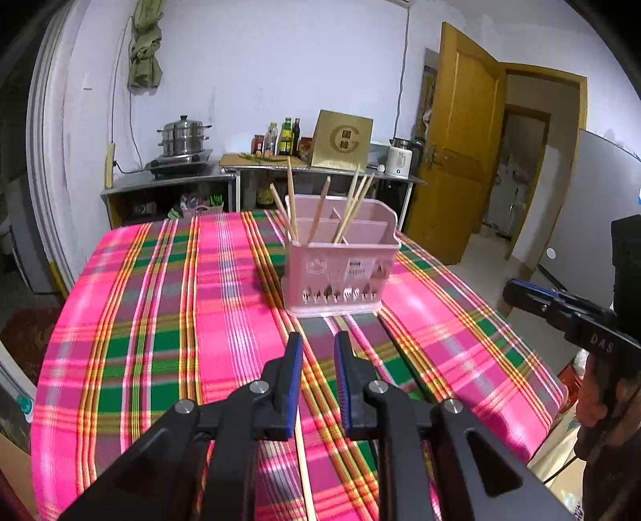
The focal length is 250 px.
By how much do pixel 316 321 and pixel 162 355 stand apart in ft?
0.682

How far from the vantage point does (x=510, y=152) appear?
8.227 ft

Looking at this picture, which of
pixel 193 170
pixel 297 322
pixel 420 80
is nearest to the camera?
pixel 297 322

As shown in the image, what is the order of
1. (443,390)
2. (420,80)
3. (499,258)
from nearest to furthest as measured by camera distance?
(443,390) < (420,80) < (499,258)

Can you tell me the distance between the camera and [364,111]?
4.699ft

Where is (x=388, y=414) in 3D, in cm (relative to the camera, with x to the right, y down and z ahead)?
(2.1, 4.1, 6.2)

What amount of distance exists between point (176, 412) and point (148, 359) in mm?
244

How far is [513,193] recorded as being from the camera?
2.936 m

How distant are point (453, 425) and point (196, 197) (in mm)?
1328

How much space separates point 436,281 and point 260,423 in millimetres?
465

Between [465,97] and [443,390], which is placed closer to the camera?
[443,390]

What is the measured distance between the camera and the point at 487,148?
144.1 centimetres

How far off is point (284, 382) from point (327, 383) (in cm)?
19.2

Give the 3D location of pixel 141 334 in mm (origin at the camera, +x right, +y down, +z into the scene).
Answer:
(-234, 78, 262)

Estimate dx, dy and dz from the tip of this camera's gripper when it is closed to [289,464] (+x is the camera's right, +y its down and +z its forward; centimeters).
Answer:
(-2.5, 13.6, 4.3)

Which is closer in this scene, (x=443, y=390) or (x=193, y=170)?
(x=443, y=390)

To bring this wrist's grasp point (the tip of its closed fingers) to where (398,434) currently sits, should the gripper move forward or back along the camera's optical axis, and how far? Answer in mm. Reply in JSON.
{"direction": "back", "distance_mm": 76}

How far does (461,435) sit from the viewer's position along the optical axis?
0.050 metres

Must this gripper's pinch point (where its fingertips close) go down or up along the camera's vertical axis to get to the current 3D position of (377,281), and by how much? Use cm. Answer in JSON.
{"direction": "up", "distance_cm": 2.6}

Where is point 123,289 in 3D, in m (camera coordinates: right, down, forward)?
(-0.323, 0.023, 0.320)

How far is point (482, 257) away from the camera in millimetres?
2345

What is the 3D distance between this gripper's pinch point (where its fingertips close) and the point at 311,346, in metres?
0.174

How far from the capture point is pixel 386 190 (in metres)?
1.685

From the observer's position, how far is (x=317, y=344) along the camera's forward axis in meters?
0.300

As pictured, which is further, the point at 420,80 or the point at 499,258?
the point at 499,258

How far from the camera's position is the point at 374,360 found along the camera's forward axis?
28.7 cm

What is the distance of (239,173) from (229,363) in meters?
1.062
